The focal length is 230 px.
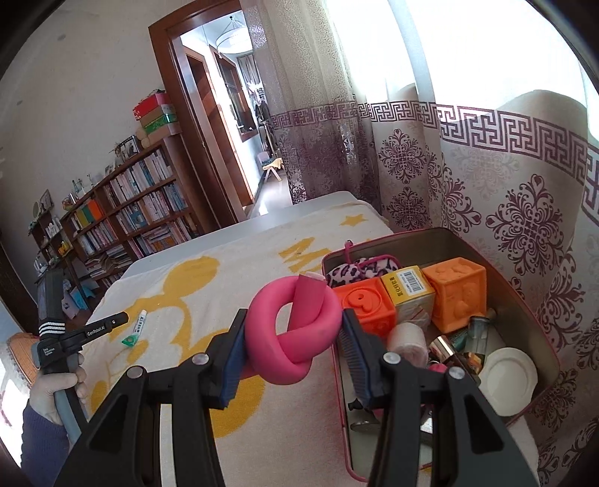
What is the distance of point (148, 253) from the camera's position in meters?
1.640

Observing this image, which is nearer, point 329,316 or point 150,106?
point 329,316

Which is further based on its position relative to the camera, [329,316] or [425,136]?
[425,136]

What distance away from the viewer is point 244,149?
9.723ft

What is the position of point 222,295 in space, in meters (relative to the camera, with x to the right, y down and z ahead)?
(-0.123, 0.067, 0.372)

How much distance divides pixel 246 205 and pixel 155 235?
1.382m

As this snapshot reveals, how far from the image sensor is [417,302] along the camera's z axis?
7.34 inches

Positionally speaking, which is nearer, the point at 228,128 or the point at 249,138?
the point at 228,128

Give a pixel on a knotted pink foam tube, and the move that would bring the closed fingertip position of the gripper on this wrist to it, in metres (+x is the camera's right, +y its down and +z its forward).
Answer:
(295, 330), offset (-0.001, -0.003, -0.028)

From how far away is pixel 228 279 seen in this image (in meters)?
0.411

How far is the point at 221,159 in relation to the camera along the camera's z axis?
1.602 meters

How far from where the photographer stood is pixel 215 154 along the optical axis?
1502 mm

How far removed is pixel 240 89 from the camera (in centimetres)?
327.7

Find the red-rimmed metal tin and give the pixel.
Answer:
(524, 300)

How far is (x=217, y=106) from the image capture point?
2105mm

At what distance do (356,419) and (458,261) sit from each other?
7.24 inches

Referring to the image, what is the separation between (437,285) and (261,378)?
0.201 m

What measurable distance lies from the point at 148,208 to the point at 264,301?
5.709 feet

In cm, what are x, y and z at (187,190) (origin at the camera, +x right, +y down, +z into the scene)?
(-70.6, -42.9, 134.7)
